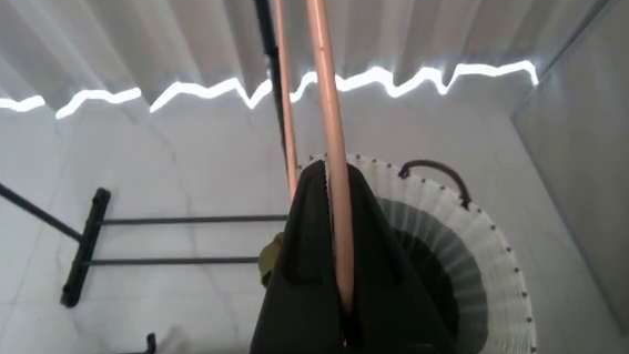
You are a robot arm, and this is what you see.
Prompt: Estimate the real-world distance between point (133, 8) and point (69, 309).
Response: Somewhere around 0.984 meters.

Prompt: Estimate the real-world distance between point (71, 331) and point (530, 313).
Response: Somewhere around 1.190 meters.

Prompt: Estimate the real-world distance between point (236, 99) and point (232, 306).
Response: Somewhere around 0.812 meters.

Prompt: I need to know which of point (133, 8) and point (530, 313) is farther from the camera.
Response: My answer is point (133, 8).

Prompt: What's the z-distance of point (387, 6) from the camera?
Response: Close to 1.214 meters.

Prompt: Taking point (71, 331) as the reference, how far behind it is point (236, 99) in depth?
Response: by 0.426 meters

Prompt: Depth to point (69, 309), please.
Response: 1.054 meters or so.

